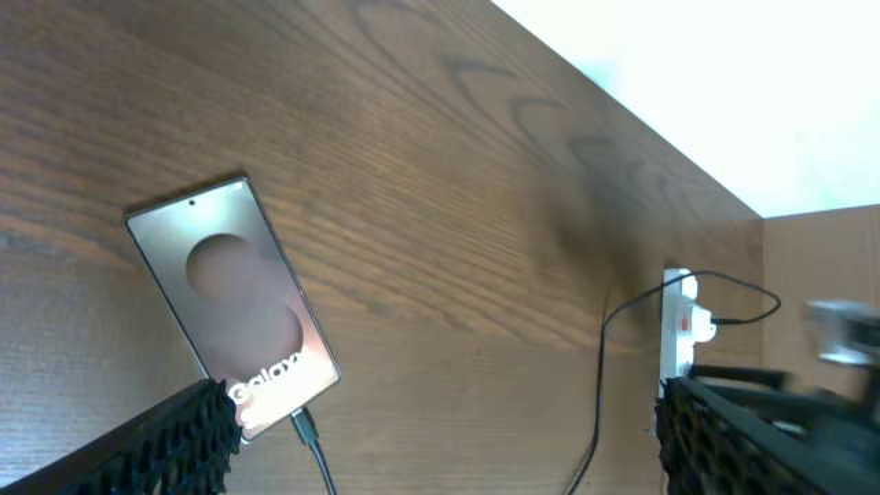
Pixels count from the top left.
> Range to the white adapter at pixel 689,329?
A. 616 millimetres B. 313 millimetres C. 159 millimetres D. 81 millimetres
A
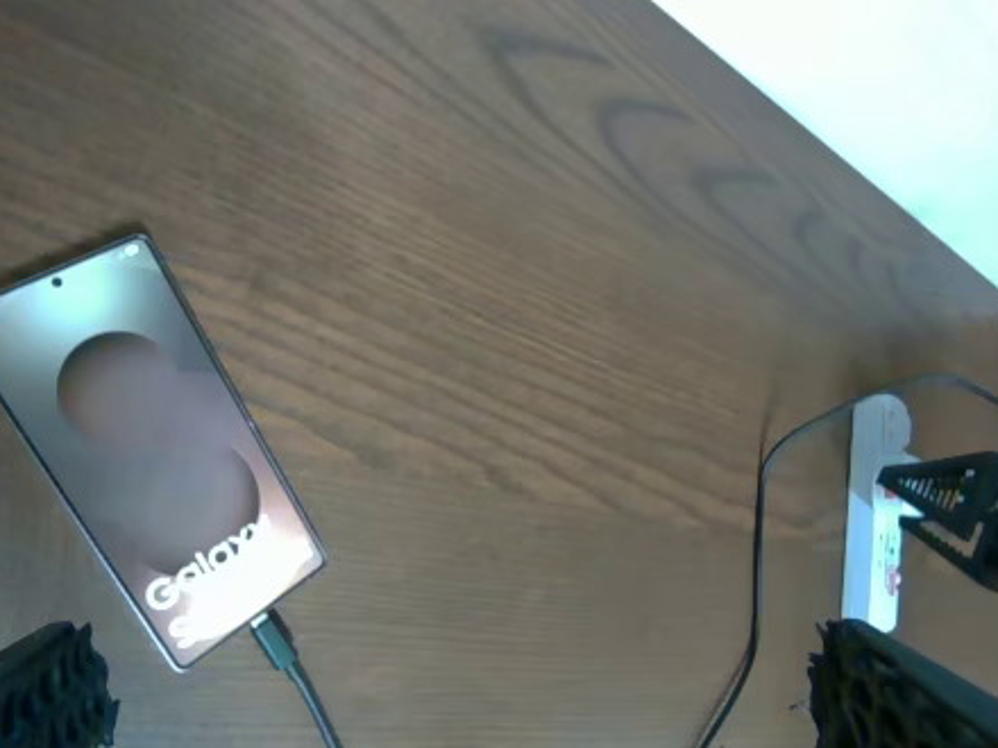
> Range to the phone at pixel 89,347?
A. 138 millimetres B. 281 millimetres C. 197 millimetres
B
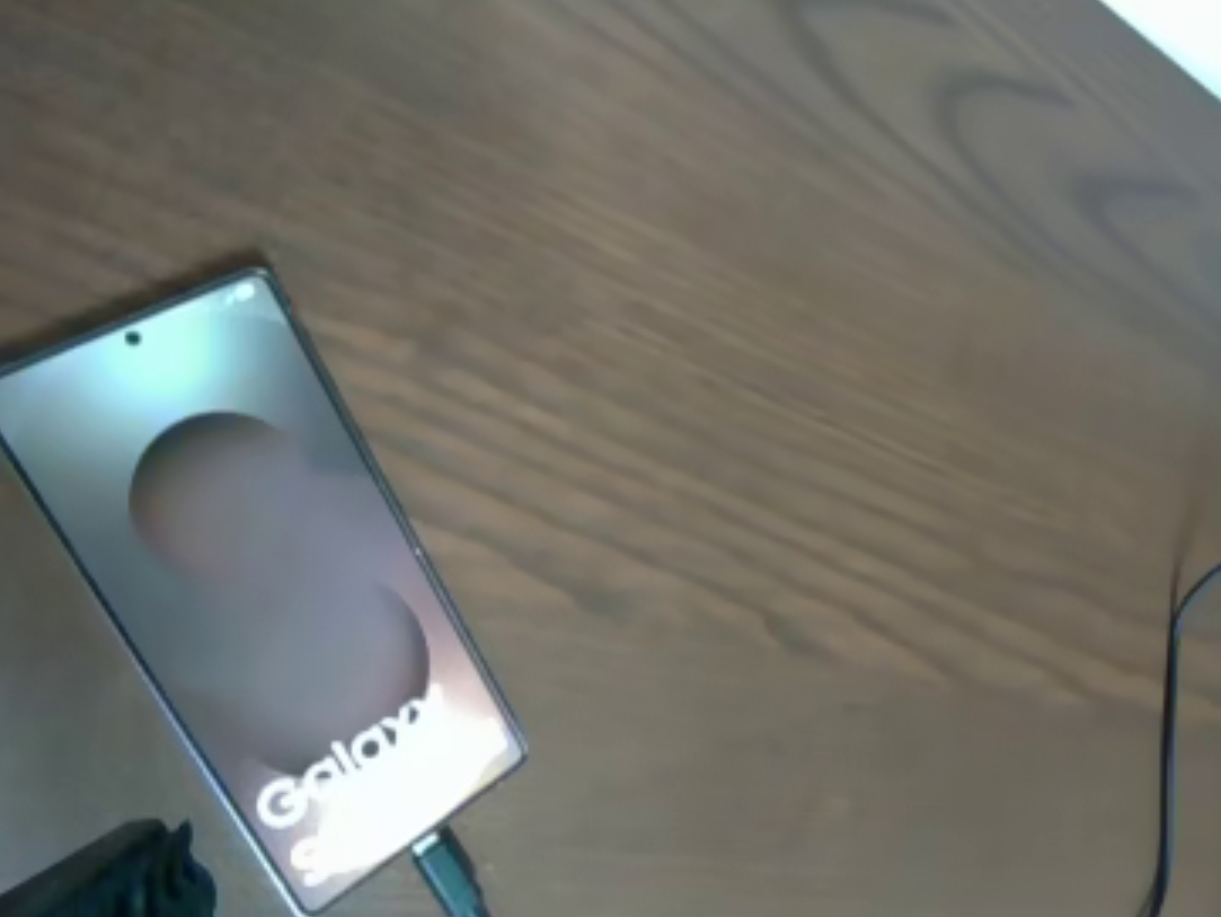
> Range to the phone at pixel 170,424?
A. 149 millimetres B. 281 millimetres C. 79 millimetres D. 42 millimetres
B
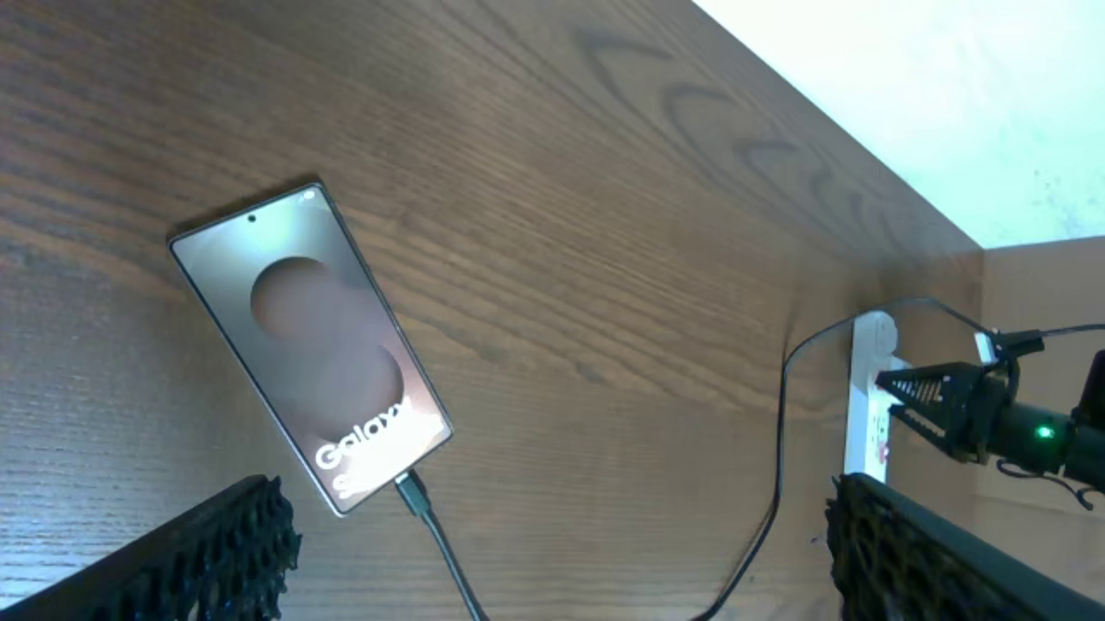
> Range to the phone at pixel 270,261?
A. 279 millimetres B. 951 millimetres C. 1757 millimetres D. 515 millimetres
A
